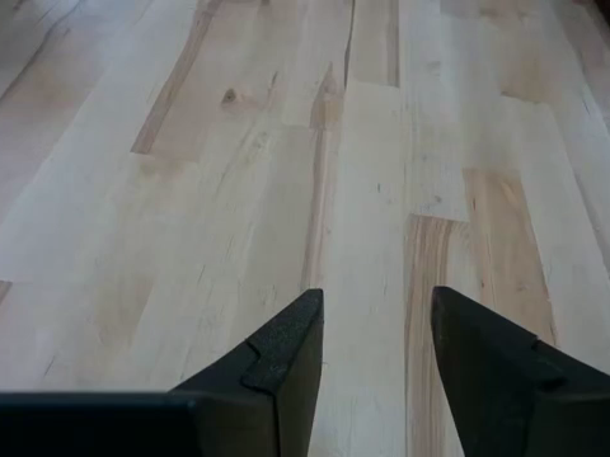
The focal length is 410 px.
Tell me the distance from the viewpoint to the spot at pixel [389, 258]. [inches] It's about 9.2 inches away.
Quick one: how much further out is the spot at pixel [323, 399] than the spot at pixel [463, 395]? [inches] Just about 4.1 inches.
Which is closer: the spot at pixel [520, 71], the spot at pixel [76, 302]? Going with the spot at pixel [76, 302].
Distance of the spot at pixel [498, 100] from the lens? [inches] 12.8 inches or so.
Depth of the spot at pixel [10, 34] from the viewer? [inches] It's roughly 12.8 inches from the lens.
